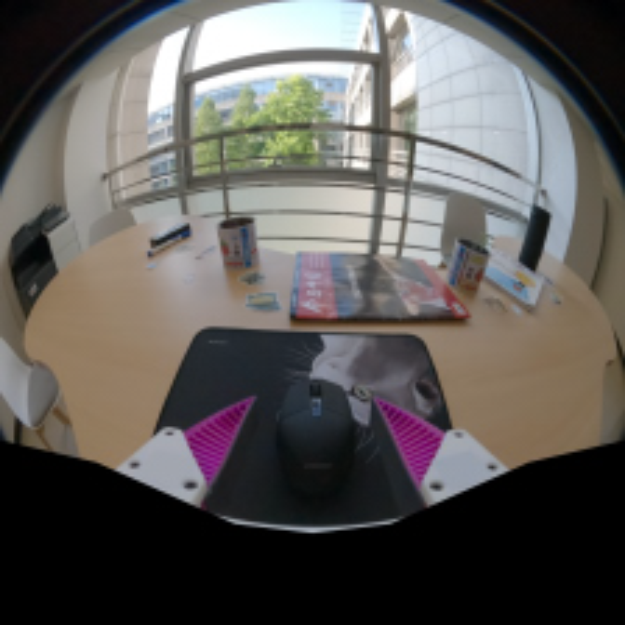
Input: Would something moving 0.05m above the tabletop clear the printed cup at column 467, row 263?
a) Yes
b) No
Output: b)
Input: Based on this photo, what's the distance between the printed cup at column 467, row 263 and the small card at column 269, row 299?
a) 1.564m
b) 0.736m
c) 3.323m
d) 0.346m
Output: d)
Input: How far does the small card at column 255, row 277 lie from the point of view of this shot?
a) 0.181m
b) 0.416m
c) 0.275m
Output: b)
